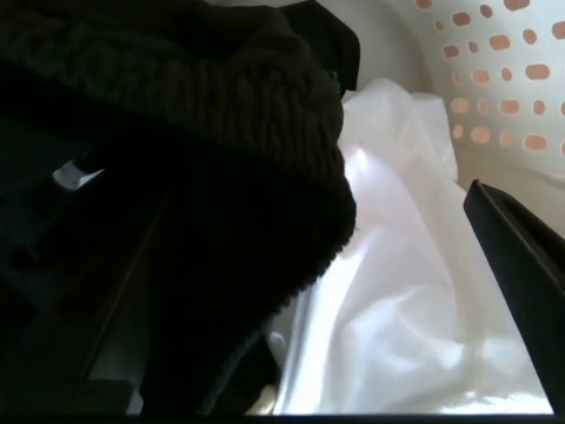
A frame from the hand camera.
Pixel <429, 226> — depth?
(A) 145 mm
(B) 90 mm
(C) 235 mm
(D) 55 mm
(C)
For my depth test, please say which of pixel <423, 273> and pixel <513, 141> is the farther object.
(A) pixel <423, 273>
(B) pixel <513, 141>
(B)
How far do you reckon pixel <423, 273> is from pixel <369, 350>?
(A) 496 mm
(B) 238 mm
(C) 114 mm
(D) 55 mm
(D)
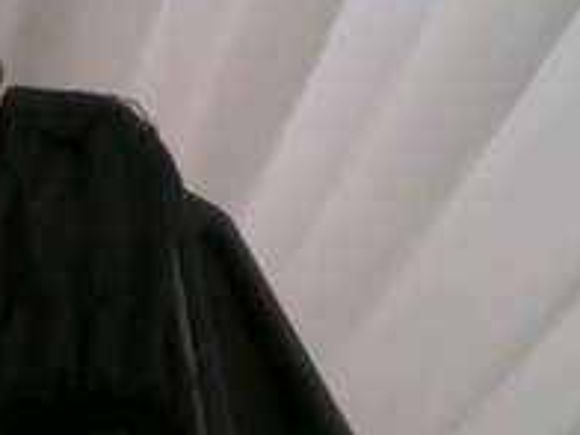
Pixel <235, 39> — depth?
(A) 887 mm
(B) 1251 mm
(A)
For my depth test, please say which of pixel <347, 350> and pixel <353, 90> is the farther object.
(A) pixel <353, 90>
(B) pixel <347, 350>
(B)
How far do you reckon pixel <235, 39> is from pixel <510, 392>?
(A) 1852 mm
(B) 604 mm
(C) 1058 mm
(B)
